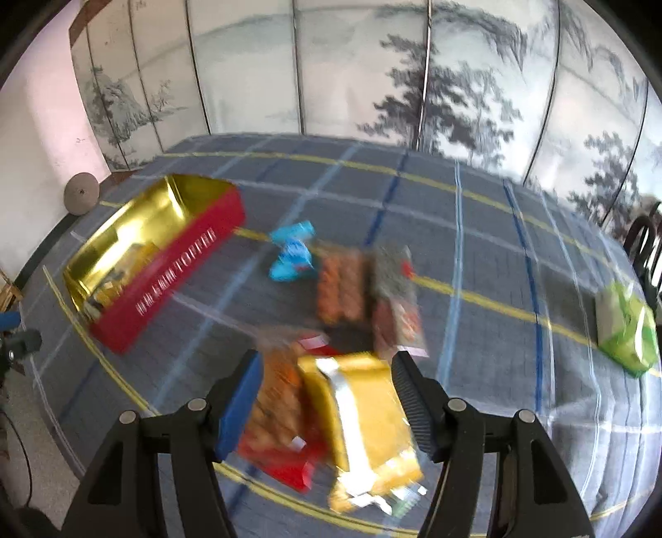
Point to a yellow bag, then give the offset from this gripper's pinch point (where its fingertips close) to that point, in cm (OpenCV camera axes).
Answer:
(368, 418), offset (2.4, 4.2, 0.6)

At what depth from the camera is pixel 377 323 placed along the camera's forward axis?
0.190 metres

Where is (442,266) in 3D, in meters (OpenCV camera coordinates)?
(0.123, -0.021, 0.250)

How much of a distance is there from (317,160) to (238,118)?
0.868 metres

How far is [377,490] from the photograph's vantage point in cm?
10.9

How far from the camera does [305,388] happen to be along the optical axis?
147 millimetres

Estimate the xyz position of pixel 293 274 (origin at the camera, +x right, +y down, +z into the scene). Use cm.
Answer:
(-3.1, -1.1, 24.2)

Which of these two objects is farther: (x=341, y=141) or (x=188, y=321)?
(x=341, y=141)

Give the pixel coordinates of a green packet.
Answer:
(627, 327)

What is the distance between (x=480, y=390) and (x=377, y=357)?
3.79 inches

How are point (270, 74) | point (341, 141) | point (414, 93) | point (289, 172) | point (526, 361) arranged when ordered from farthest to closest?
point (270, 74), point (414, 93), point (341, 141), point (289, 172), point (526, 361)

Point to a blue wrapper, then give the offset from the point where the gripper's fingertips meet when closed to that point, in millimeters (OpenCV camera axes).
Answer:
[292,253], offset (-32, -67, 105)

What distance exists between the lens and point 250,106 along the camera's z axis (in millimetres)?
894

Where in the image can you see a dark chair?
(646, 244)

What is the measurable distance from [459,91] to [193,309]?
0.970 meters

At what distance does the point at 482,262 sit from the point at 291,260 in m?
0.214

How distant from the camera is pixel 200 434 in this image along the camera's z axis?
2.38 inches

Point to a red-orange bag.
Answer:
[281,414]

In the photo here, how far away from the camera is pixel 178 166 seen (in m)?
0.459

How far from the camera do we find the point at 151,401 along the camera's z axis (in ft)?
0.542

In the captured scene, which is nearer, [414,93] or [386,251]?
[386,251]

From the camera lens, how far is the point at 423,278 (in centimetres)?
24.1
